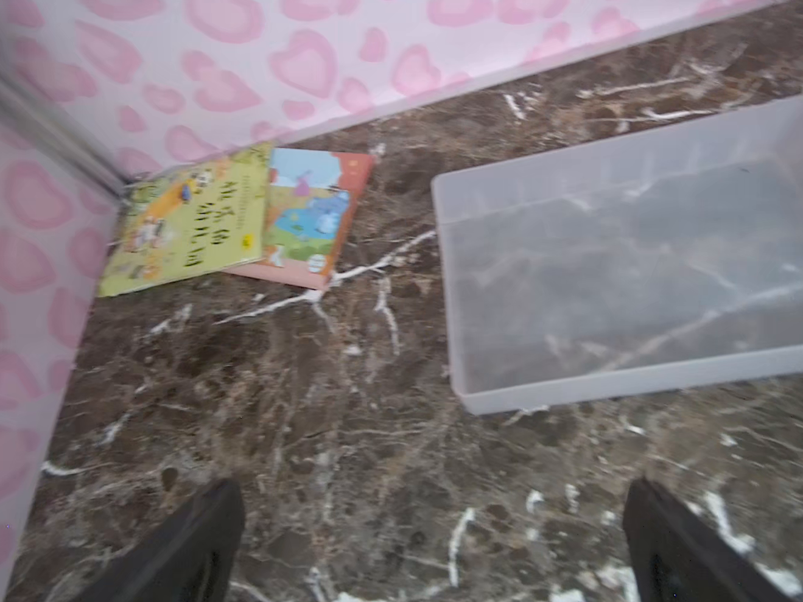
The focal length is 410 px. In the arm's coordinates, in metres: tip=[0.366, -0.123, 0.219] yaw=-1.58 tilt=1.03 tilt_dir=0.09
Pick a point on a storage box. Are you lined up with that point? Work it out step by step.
Storage box: at (715, 249)
Going straight down, the gripper lands at: (485, 523)
Error right in the image: about 0.189 m
Error up in the image: about 0.169 m
Image right, in the arm's axes = (cos(yaw), sin(yaw)) = (cos(-1.58), sin(-1.58)) = (-0.009, -1.000)
Image up, in the arm's axes = (-sin(yaw), cos(yaw)) = (1.000, -0.009)
Move = error right * image right + error up * image up = 0.189 * (-0.009, -1.000) + 0.169 * (1.000, -0.009) = (0.167, -0.191) m
Target = tip + move = (0.366, -0.123) + (0.167, -0.191) = (0.533, -0.314) m
Length of the move = sqrt(0.167^2 + (-0.191)^2) = 0.254 m
Lined up (within 0.02 m)? 0.254 >= 0.02, so no
